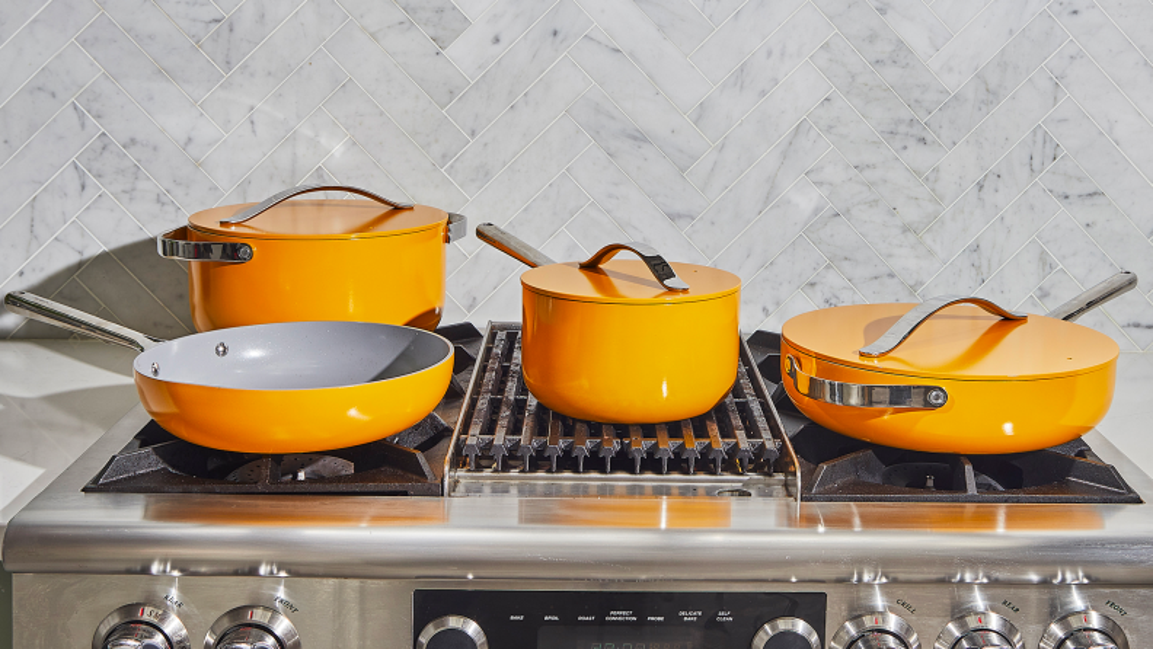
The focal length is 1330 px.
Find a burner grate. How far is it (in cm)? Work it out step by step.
Pixel: (601, 443)
Opposite edges: (462, 416), (779, 448)
Span in pixels = sqrt((779 - 462)^2 + (448 - 416)^2) = 319 px
Real span: about 28.2 cm
Depth = focal length * real span / span in pixels = 1330 * 28.2 / 319 = 117.6 cm
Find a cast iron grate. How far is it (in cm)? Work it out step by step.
Pixel: (300, 472)
Opposite edges: (85, 489), (452, 431)
Span in pixels = sqrt((452 - 85)^2 + (489 - 431)^2) = 372 px
Real span: about 31.8 cm
Depth = focal length * real span / span in pixels = 1330 * 31.8 / 372 = 113.7 cm
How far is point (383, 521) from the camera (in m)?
1.05
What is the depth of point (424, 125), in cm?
157.0
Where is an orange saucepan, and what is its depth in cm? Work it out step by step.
Pixel: (952, 371)
Opposite edges: (783, 371), (1115, 371)
Span in pixels = 1115 - 783 = 332 px
Real span: about 27.1 cm
Depth = focal length * real span / span in pixels = 1330 * 27.1 / 332 = 108.6 cm
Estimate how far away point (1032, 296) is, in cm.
162.5
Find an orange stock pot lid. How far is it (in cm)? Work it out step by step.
Pixel: (952, 344)
Opposite edges: (781, 332), (1118, 352)
Span in pixels = sqrt((1118 - 781)^2 + (352 - 332)^2) = 338 px
Real span: about 29.0 cm
Depth = focal length * real span / span in pixels = 1330 * 29.0 / 338 = 114.1 cm
